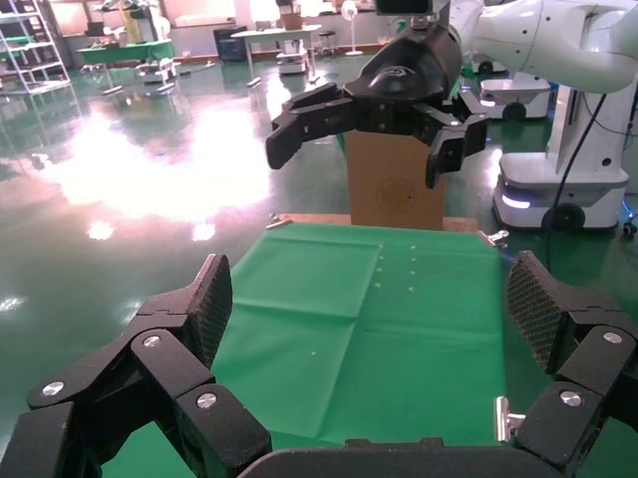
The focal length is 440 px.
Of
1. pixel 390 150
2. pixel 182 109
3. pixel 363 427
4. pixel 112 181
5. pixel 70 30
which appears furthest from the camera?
pixel 70 30

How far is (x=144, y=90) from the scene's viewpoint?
5.35m

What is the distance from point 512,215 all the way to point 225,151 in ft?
7.70

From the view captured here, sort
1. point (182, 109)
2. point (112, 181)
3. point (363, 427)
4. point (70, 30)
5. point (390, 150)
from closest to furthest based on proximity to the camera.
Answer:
point (363, 427)
point (390, 150)
point (112, 181)
point (182, 109)
point (70, 30)

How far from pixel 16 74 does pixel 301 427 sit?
666.6cm

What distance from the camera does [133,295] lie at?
2067 millimetres

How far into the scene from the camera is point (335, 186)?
9.812ft

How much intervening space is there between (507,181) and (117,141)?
10.631 feet

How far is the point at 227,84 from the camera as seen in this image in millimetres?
5499

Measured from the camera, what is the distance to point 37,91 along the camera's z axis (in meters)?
5.31

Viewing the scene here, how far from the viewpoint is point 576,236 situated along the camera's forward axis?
199.5cm

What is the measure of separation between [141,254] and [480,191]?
1973 mm

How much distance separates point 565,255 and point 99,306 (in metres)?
2.11

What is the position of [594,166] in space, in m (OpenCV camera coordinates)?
(1.223, -0.321, 1.855)

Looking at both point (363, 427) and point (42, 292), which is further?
point (42, 292)

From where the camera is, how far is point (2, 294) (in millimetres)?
2104

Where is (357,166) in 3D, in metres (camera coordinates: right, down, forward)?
(0.145, -0.268, 1.609)

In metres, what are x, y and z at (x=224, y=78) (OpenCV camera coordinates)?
(-1.228, -2.116, 5.781)

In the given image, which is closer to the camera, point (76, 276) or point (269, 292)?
point (269, 292)

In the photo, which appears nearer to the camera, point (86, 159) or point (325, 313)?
point (325, 313)

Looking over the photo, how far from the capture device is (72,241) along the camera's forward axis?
8.126ft

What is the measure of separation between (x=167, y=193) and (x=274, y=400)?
2529mm

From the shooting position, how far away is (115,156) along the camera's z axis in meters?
3.52
